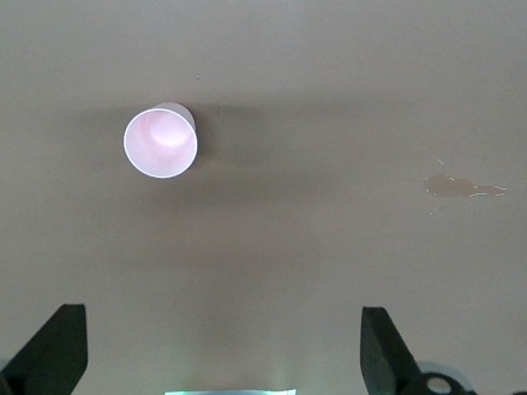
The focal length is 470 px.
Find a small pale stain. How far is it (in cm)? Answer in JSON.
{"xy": [442, 186], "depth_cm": 60.3}
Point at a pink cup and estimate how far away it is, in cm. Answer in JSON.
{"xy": [160, 136], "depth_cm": 56.3}
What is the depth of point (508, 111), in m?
0.577
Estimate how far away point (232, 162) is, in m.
0.583
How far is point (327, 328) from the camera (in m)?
0.660
